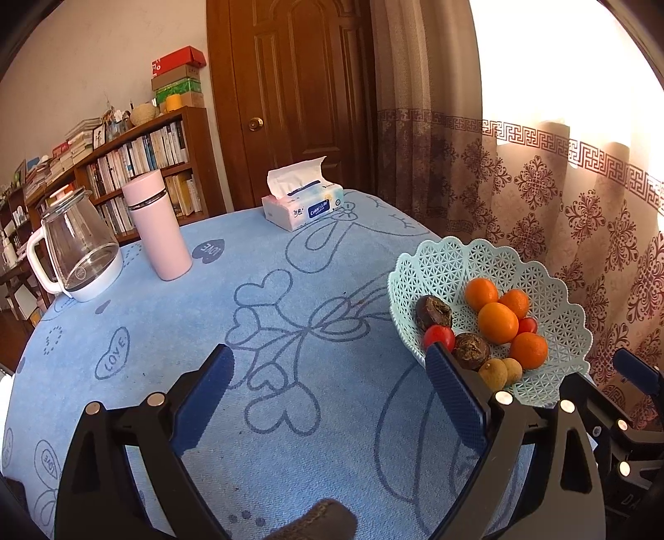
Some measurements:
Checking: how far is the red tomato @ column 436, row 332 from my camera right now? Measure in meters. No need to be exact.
Approximately 0.19 m.
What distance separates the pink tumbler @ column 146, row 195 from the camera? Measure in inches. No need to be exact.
Approximately 10 in.
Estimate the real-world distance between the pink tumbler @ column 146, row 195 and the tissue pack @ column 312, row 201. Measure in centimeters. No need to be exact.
Approximately 27 cm.
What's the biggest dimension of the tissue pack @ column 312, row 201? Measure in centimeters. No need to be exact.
Approximately 15 cm.
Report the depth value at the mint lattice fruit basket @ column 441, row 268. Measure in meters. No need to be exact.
Approximately 0.27 m.
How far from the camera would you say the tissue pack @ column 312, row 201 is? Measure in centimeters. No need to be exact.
Approximately 42 cm.
